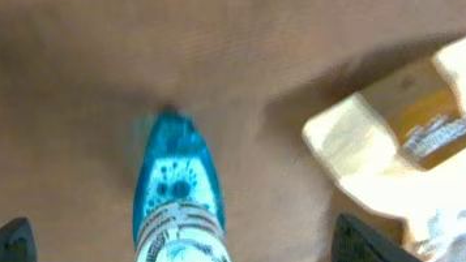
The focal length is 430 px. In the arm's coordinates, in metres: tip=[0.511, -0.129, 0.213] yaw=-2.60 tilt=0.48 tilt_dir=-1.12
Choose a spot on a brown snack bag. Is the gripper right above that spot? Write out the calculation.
Brown snack bag: at (413, 142)
Going straight down, the gripper lands at: (174, 177)
Gap right in the picture ≈ 0.158 m
Gap up in the picture ≈ 0.005 m
Picture right, in the arm's axes = (cos(yaw), sin(yaw)) = (cos(-2.60), sin(-2.60)) = (-0.857, -0.516)
Picture up, in the arm's axes = (-sin(yaw), cos(yaw)) = (0.516, -0.857)
Move = gap right × picture right + gap up × picture up = 0.158 × (-0.857, -0.516) + 0.005 × (0.516, -0.857) = (-0.133, -0.086) m
Target = tip + move = (0.511, -0.129) + (-0.133, -0.086) = (0.378, -0.215) m
Distance to move = √((-0.133)² + (-0.086)²) = 0.158 m
Lined up (within 0.02 m)? 0.158 ≥ 0.02, so no
